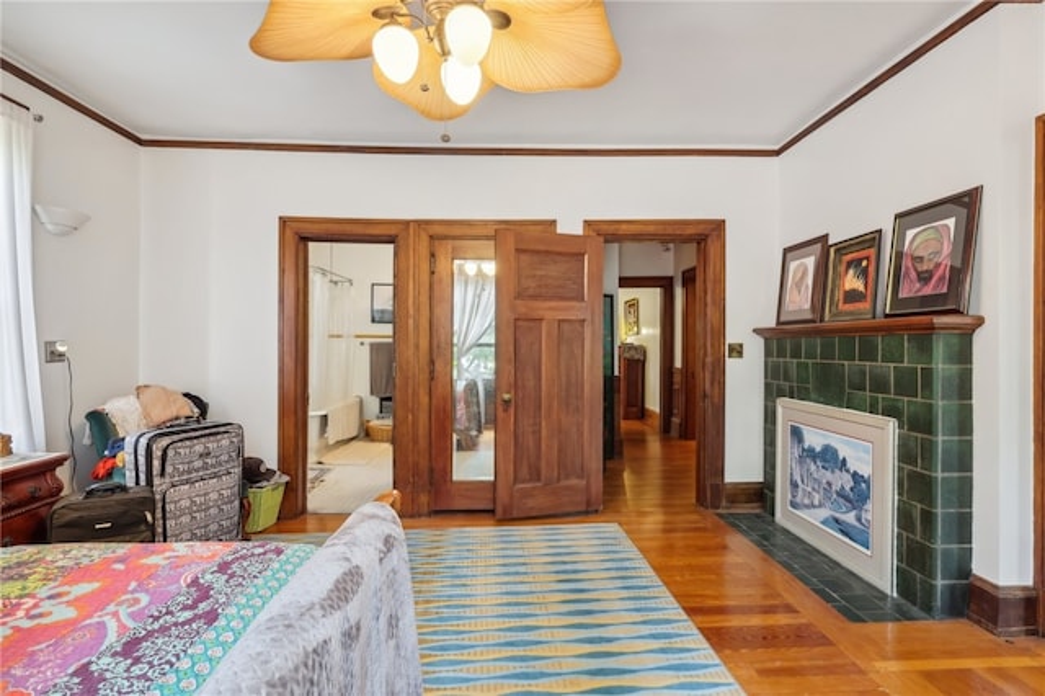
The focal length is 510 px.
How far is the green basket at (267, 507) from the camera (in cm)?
338.1
